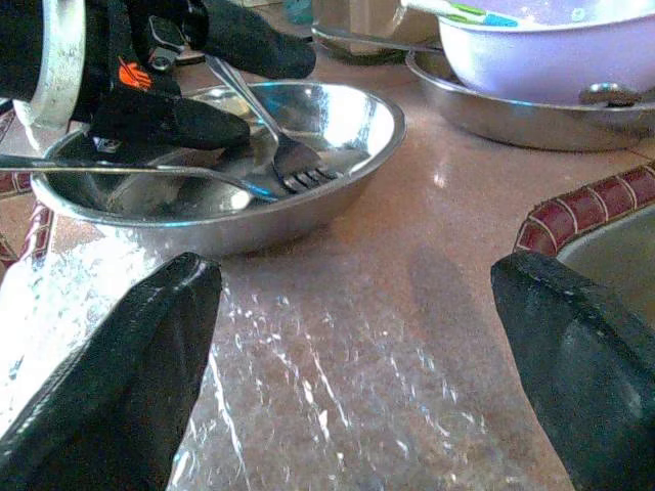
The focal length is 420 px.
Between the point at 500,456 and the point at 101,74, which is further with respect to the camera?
the point at 101,74

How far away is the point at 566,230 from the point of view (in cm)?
17.8

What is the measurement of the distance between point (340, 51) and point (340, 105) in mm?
207

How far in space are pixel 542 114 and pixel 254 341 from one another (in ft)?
0.563

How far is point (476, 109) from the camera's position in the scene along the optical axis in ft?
0.720

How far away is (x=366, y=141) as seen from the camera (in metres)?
0.209

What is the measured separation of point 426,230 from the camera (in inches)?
6.92

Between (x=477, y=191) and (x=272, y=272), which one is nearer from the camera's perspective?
(x=272, y=272)

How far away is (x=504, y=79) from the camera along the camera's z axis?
0.216 meters

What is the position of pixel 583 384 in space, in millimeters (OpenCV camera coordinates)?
(42, 23, 67)

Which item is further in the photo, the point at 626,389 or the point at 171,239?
the point at 171,239

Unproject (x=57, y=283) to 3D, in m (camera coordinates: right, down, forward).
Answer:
(-0.111, 0.018, 0.168)

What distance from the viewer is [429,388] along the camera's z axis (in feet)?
0.383

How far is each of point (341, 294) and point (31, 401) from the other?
0.105m

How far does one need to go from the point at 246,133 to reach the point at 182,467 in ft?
0.525

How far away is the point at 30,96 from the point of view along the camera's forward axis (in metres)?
0.139

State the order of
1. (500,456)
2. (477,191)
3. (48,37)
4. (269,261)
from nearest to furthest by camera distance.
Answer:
(500,456), (48,37), (269,261), (477,191)

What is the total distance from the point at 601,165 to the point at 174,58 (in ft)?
0.678

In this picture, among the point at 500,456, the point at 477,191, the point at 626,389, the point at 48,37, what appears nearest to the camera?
the point at 626,389

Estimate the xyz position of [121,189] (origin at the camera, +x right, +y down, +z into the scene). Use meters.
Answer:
(-0.097, -0.024, 0.191)

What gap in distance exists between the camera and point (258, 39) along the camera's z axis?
0.183m

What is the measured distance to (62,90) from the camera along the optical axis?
5.34 inches

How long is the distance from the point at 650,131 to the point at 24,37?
265 mm
